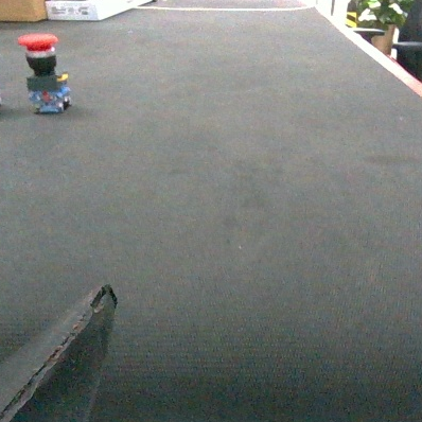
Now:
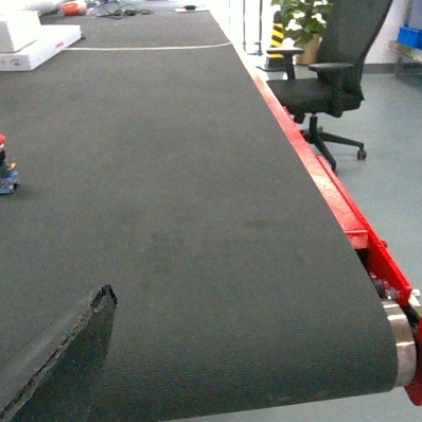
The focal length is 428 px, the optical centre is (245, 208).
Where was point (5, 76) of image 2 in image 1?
[72, 24]
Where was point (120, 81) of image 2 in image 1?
[193, 29]
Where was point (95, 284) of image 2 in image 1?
[158, 213]
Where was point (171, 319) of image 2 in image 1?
[273, 268]
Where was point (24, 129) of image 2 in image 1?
[85, 62]
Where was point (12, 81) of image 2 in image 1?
[78, 27]
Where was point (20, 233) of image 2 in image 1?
[64, 151]
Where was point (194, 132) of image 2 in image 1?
[281, 72]
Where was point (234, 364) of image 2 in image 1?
[382, 349]
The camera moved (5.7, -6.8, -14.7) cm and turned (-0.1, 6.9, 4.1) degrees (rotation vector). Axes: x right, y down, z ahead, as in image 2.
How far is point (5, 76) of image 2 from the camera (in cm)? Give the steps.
Match in image 1: (72, 24)
Lens distortion: small
With the camera's turn undone = (72, 24) rotated by (0.1, -6.9, -4.1) degrees = (-5, 27)
Disparity in y = 27 − 76 = -49 px
Pixels from centre = 27 − 208 = -181 px
Depth = (focal length × move down − pixels from centre × move ahead) / disparity = (428 × (-6.8) − (-181) × (-14.7)) / (-49) = (-2910.4 − 2660.7) / (-49) = -5571.1 / (-49) = 113.7 cm
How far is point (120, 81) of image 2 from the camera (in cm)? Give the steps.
Match in image 1: (193, 29)
Lens distortion: small
With the camera's turn undone = (193, 29) rotated by (0.1, -6.9, -4.1) degrees = (126, 30)
Disparity in y = 30 − 81 = -51 px
Pixels from centre = 30 − 208 = -178 px
Depth = (focal length × move down − pixels from centre × move ahead) / disparity = (428 × (-6.8) − (-178) × (-14.7)) / (-51) = (-2910.4 − 2616.6) / (-51) = -5527 / (-51) = 108.4 cm
